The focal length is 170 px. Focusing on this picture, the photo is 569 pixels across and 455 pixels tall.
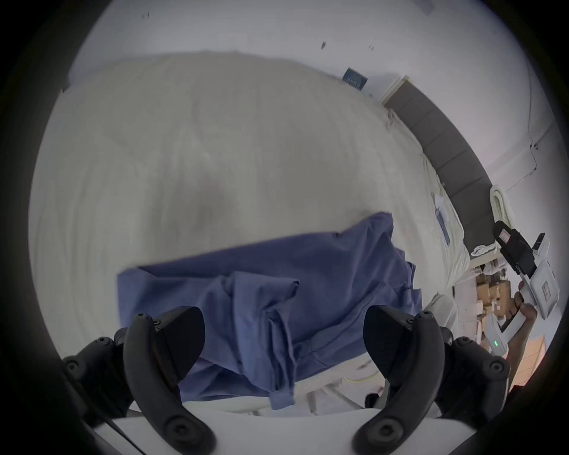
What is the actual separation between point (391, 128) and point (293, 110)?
0.612m

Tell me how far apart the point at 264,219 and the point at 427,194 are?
0.666m

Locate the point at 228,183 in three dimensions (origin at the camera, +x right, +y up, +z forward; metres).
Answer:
(-0.078, 0.062, 0.219)

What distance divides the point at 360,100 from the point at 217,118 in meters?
0.785

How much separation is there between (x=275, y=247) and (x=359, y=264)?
0.128 meters

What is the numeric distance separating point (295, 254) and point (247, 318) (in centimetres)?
9.8

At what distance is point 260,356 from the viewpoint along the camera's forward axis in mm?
149

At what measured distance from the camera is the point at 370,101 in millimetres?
725

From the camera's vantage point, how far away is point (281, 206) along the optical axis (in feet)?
0.784

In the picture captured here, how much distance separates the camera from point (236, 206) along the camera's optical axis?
212 millimetres

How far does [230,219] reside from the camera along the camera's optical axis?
8.02 inches

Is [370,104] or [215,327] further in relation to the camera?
[370,104]

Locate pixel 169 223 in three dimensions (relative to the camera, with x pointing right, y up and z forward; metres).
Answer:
(-0.138, 0.006, 0.172)

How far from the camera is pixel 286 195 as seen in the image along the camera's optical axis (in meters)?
0.248

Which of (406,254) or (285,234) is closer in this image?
(285,234)

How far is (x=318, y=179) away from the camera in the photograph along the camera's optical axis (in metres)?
0.287

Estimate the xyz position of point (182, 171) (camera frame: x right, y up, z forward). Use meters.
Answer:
(-0.143, 0.078, 0.198)

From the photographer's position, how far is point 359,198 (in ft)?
1.033

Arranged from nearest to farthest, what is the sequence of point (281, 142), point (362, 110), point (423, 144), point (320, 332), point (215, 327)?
point (215, 327) → point (320, 332) → point (281, 142) → point (362, 110) → point (423, 144)

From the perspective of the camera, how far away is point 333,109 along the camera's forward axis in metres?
0.440

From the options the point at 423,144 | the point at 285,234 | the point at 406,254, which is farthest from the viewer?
the point at 423,144

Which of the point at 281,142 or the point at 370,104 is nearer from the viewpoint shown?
the point at 281,142

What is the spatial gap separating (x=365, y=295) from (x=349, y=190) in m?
0.197
